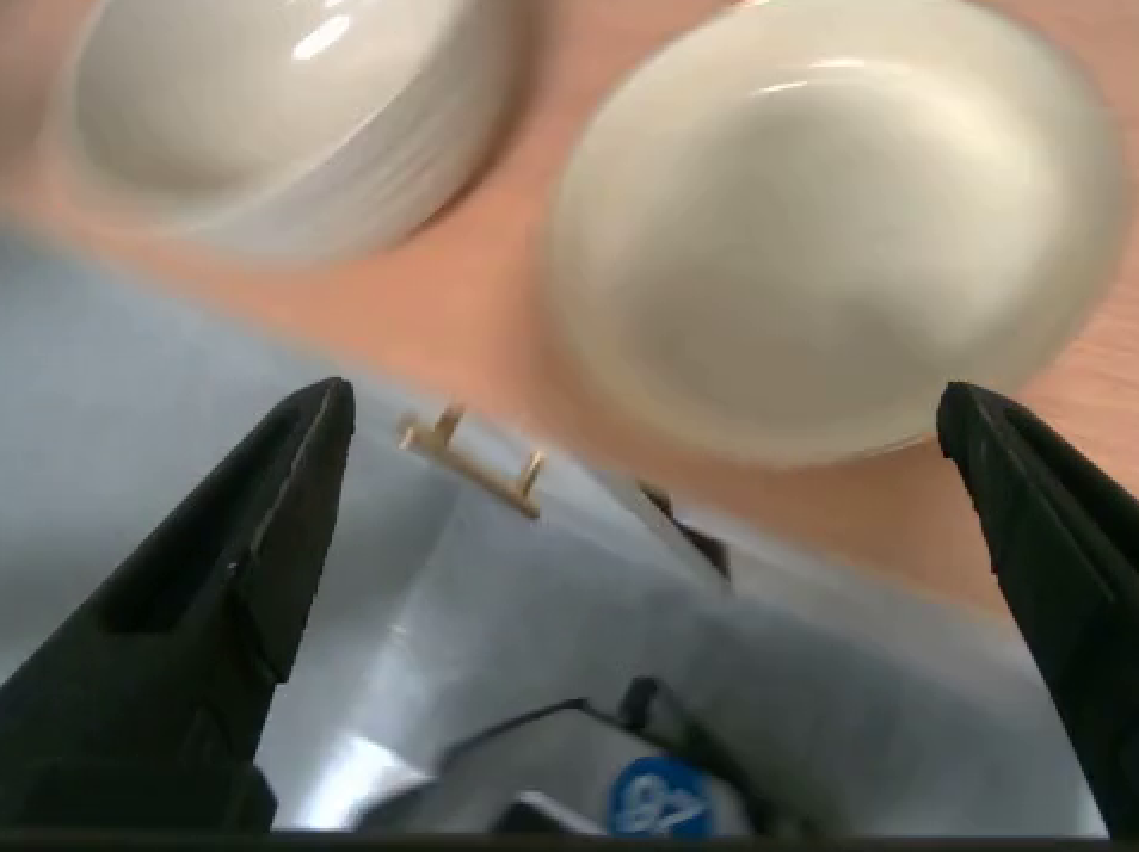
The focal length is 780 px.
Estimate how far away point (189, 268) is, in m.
0.353
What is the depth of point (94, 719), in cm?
6.3
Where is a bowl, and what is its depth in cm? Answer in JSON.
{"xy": [839, 220], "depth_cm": 23.9}
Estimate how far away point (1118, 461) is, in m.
0.193
